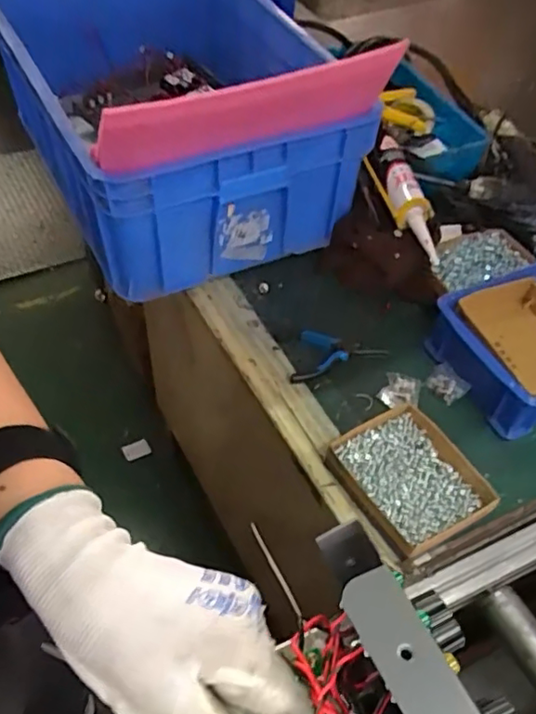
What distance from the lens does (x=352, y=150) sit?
3.133 feet

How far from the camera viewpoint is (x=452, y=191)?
3.566 ft

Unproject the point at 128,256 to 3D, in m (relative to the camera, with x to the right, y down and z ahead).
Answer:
(-0.195, -0.127, 0.869)

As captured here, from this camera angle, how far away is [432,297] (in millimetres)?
941

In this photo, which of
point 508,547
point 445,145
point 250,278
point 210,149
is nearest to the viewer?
point 508,547

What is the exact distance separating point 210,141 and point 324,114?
15.8 centimetres

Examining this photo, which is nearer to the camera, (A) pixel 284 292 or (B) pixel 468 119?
(A) pixel 284 292

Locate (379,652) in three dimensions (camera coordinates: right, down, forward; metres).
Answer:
(0.042, 0.111, 0.203)

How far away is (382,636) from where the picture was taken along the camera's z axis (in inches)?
8.11

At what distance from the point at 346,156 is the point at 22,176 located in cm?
178.8

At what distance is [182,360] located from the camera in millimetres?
1135

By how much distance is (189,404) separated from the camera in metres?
1.208

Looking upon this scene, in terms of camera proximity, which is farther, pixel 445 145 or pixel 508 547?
pixel 445 145

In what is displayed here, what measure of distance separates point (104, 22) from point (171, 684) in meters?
1.241

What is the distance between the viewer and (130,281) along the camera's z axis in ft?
2.936

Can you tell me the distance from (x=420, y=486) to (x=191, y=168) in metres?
0.497

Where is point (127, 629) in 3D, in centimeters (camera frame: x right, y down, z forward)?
(-5.5, 10.6, 21.0)

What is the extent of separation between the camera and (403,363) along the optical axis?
875 millimetres

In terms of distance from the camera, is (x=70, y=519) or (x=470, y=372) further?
(x=470, y=372)

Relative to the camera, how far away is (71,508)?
0.240 m

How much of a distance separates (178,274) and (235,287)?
0.306ft

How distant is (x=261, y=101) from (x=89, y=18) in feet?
1.978

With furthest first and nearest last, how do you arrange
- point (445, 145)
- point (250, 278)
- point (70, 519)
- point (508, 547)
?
point (445, 145)
point (250, 278)
point (508, 547)
point (70, 519)
